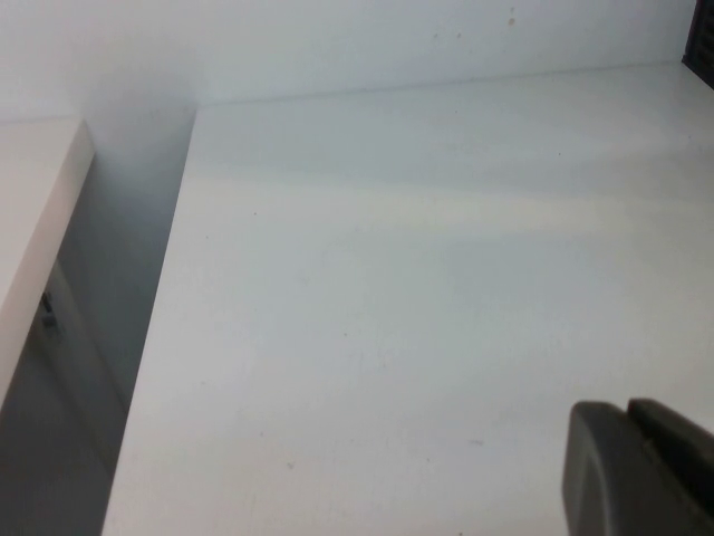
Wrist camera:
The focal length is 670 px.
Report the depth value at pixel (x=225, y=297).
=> Its depth is about 386 millimetres.
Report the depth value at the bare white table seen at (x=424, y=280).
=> Its depth is about 388 millimetres.
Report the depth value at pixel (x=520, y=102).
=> Its depth is about 548 millimetres.
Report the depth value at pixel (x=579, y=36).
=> Its depth is about 573 millimetres.
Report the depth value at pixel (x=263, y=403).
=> Its depth is about 325 millimetres.
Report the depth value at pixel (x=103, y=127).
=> Its depth is about 581 millimetres.
